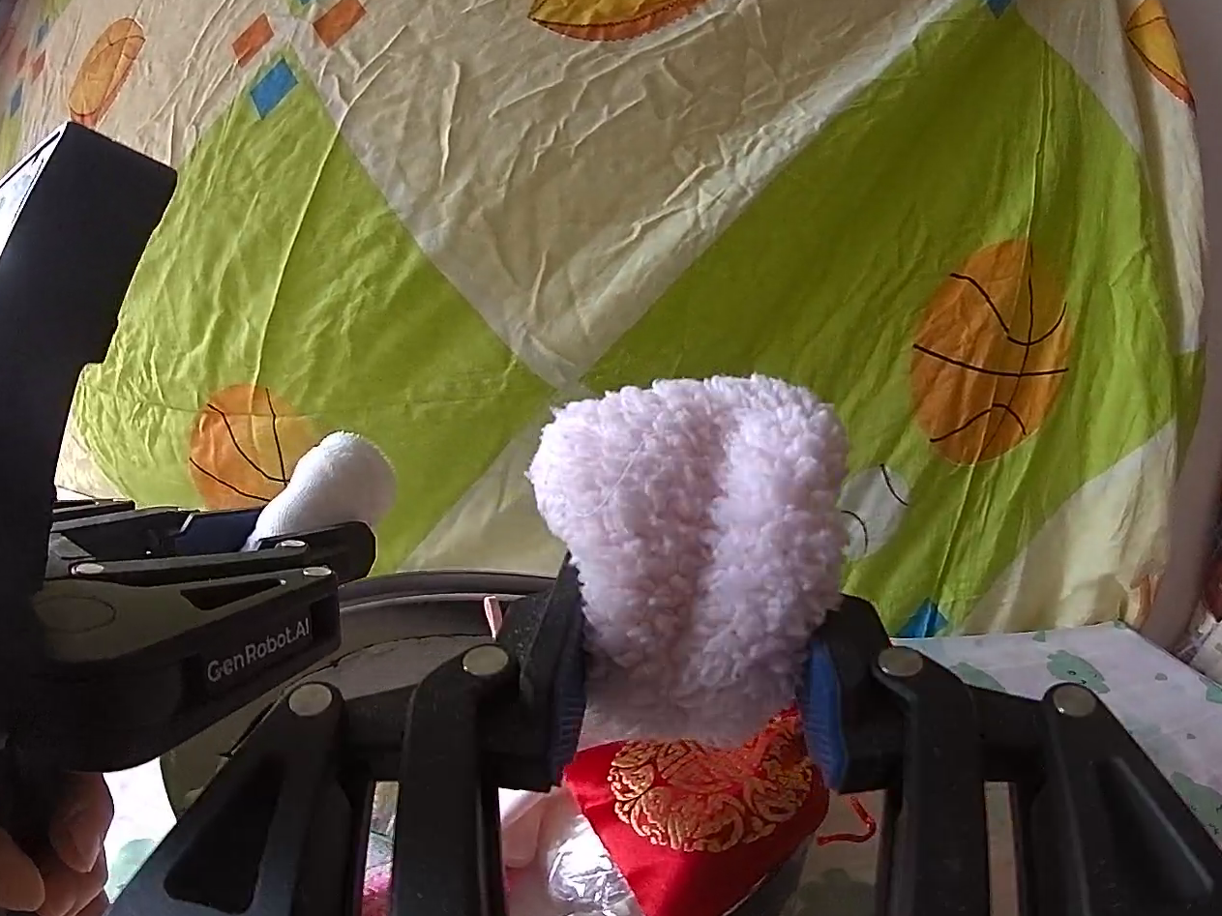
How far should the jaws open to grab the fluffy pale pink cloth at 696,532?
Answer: Around 4.8 cm across.
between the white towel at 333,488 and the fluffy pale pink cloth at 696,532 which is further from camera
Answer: The white towel is deeper.
